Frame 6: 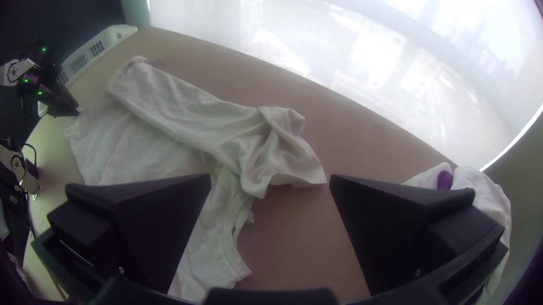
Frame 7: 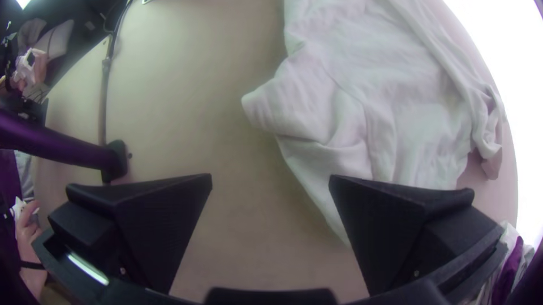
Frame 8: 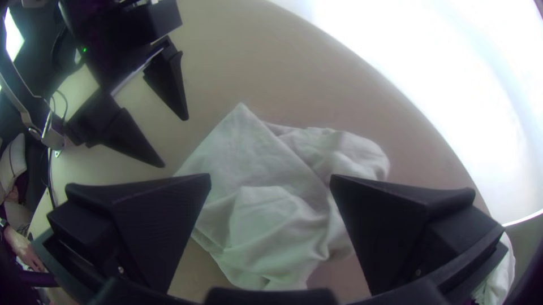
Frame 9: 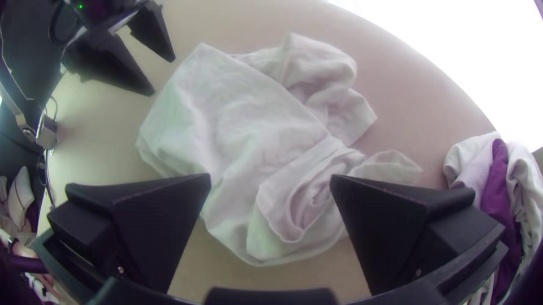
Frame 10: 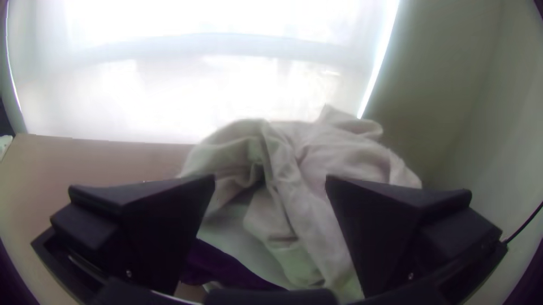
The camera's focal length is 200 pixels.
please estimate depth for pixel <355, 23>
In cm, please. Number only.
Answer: 45.2
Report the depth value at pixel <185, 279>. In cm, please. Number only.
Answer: 13.5
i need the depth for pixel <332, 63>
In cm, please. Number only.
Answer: 52.5
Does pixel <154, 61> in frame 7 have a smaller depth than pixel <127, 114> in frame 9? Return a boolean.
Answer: true
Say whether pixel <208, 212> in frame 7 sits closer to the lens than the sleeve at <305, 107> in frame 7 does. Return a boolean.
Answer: false
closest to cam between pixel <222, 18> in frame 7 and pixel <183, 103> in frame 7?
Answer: pixel <183, 103> in frame 7
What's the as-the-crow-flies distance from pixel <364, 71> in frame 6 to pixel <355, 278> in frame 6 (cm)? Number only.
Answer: 53.8
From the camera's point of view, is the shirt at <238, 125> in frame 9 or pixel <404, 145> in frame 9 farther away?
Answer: pixel <404, 145> in frame 9
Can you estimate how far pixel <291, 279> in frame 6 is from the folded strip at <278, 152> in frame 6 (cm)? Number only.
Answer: 18.4
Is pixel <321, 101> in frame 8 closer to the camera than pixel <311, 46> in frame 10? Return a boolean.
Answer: true
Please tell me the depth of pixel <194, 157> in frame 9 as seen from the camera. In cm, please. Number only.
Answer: 14.5
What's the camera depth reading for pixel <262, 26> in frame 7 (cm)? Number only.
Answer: 22.0
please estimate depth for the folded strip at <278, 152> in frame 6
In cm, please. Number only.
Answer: 27.3
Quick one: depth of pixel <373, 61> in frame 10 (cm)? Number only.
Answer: 53.2
